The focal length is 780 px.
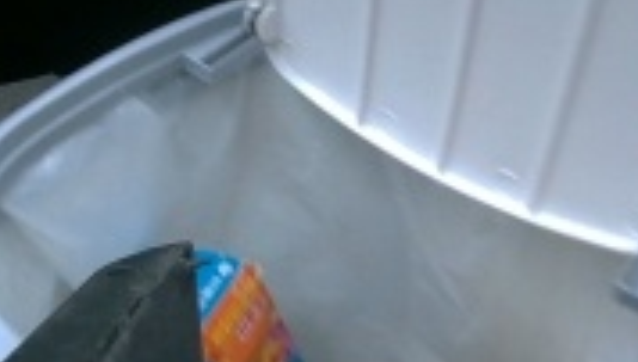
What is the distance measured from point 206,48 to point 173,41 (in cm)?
1.1

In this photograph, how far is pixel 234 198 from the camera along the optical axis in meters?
0.294

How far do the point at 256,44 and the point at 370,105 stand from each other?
4.8 centimetres

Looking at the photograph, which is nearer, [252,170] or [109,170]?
[109,170]

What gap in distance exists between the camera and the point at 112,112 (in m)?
0.251

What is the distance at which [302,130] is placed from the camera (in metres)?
0.289

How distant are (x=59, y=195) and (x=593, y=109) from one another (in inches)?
6.05

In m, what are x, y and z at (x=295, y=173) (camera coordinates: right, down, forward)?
(-0.008, -0.002, 0.299)

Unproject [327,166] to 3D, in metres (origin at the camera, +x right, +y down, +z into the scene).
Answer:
(0.004, -0.005, 0.297)

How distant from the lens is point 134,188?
258mm

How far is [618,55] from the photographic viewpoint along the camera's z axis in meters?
0.187

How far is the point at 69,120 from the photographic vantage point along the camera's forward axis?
24.1 cm

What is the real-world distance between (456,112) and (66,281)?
0.414ft

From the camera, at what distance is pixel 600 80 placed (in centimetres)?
19.4

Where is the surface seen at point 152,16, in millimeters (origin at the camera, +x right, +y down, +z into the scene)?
(-300, -301, 1497)

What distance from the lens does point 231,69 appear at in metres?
0.273

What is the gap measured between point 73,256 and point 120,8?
1.314 m

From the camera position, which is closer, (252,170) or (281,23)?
(281,23)

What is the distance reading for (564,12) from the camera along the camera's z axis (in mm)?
192

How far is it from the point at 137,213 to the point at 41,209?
0.112 ft
